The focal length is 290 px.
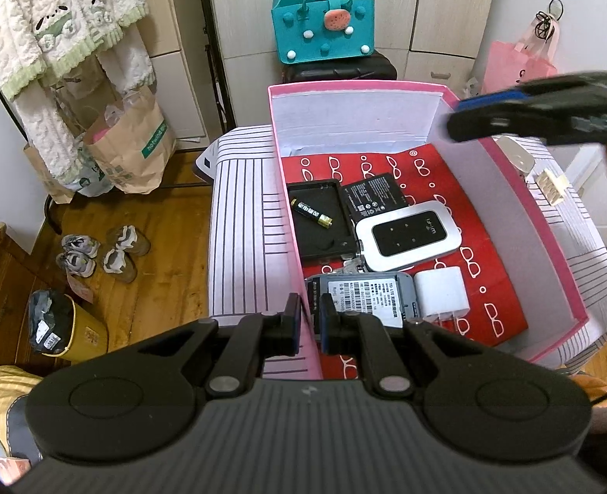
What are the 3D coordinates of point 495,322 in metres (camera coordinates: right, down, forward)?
(0.170, 0.070, 0.211)

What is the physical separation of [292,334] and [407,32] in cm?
114.5

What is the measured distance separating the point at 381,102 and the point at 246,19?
766mm

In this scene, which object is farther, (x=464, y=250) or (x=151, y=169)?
(x=151, y=169)

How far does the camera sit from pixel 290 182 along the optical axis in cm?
31.0

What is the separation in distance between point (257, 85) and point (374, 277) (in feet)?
3.169

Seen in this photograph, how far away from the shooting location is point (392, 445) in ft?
0.141

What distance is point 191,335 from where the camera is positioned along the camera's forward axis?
0.079 metres

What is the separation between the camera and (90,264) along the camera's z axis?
37.81 inches

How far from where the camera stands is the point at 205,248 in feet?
3.401

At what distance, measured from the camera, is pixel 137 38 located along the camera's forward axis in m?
0.708

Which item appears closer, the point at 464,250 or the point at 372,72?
the point at 464,250

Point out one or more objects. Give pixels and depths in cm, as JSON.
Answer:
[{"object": "black tray", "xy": [309, 239], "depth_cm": 27.2}]

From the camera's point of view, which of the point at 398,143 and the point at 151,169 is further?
the point at 151,169

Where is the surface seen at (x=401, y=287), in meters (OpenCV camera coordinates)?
(0.085, 0.035, 0.241)

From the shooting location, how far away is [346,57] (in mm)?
745

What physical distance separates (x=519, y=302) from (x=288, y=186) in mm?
259

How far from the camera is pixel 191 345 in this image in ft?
0.238
